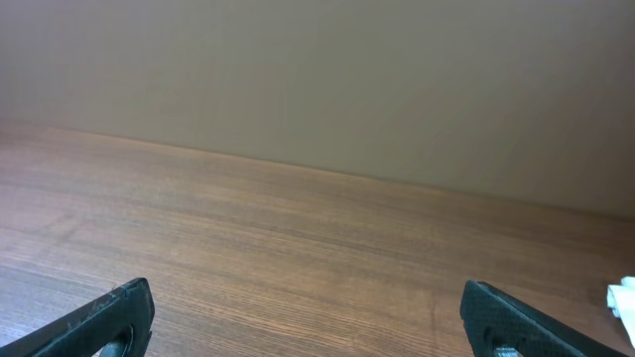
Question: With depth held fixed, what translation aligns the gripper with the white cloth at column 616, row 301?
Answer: 13.1 in right and 7.9 in down

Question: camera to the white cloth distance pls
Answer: 13.9 in

